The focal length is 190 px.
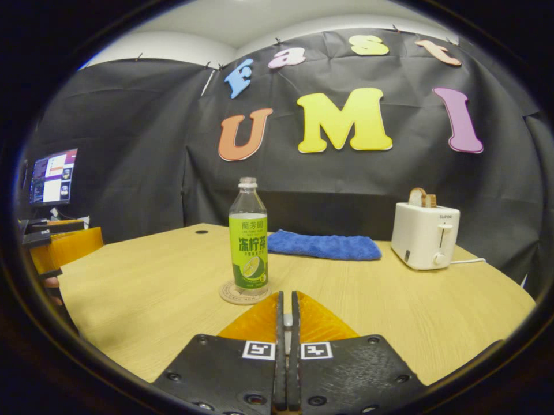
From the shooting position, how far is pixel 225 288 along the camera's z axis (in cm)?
27.7

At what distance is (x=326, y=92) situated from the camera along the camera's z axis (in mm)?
614

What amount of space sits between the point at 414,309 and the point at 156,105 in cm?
140.6

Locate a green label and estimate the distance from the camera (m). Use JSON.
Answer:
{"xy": [248, 242], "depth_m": 0.245}

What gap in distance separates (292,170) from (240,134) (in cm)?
37.2

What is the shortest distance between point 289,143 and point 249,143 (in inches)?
8.28

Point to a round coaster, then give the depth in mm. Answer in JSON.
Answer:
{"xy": [235, 294], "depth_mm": 260}

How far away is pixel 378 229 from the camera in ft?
1.802

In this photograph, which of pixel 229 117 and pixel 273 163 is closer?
pixel 273 163

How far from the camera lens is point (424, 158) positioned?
16.93 inches

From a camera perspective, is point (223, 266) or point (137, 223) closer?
point (223, 266)

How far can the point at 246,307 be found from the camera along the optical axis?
228 mm

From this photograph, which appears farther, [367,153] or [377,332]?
[367,153]

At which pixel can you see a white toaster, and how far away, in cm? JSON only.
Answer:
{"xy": [425, 235], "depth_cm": 29.2}

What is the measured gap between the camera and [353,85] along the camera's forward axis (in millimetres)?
548

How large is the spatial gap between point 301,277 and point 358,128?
0.588m

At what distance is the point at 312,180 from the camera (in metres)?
0.655

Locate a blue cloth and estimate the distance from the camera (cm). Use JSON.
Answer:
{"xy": [324, 245], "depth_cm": 49.9}

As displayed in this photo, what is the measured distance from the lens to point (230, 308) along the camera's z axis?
0.224 m

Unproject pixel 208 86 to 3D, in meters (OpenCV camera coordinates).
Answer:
(-0.512, -0.975, 0.970)

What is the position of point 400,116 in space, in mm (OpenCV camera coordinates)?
(424, -370, 461)
